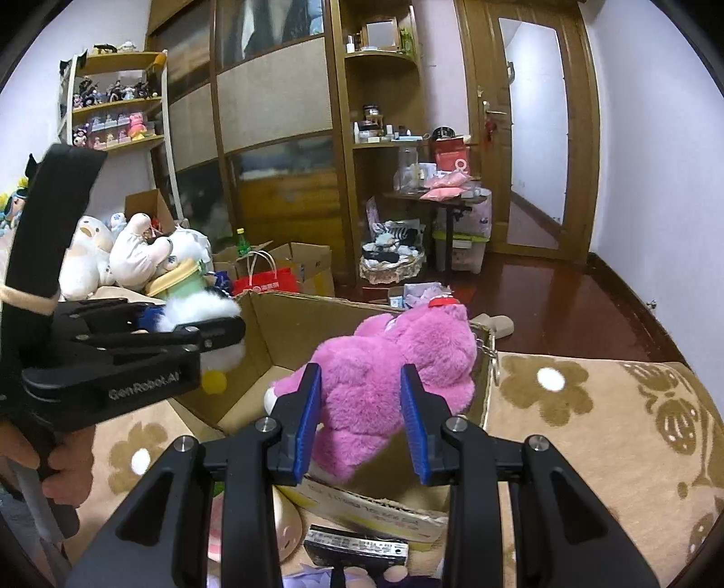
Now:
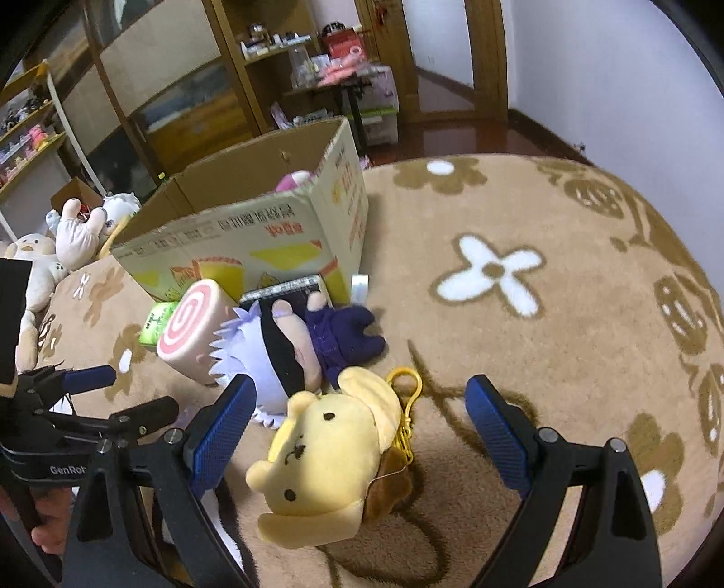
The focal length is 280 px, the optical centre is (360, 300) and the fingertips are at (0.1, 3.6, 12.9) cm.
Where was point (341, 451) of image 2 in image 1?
out of view
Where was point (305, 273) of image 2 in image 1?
[391, 537]
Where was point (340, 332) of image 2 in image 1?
out of view
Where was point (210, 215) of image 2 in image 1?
[306, 482]
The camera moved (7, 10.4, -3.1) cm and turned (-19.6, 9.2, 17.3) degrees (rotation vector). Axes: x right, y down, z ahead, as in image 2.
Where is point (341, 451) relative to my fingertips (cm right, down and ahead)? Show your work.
Same point in image 1: out of view, so can't triangulate
Depth by eye ≈ 12.0 cm
Right of the camera ≈ -0.9 cm
Down from the camera ≈ 7.3 cm
From the fingertips = (right, down, depth) - fingertips = (-0.9, 7.3, 12.0) - (0.1, 3.6, 12.9) = (-1.0, 3.7, -0.9) cm
Between the fingers? no
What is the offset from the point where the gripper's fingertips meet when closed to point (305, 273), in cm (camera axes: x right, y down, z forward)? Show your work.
Same point in image 1: (391, 537)
Lens distortion: too large to triangulate
Depth by eye ≈ 19.9 cm
Right of the camera = (x - centre x) × depth / focal length = (305 - 360) × 19.9 / 280 = -3.9 cm
Down from the camera = (y - centre y) × depth / focal length = (273 - 300) × 19.9 / 280 = -1.9 cm
From the fingertips = (right, down, depth) - fingertips = (-3.9, -1.9, 19.9) - (0.1, 3.6, 12.9) = (-4.0, -5.5, 7.0) cm
Between the fingers? no
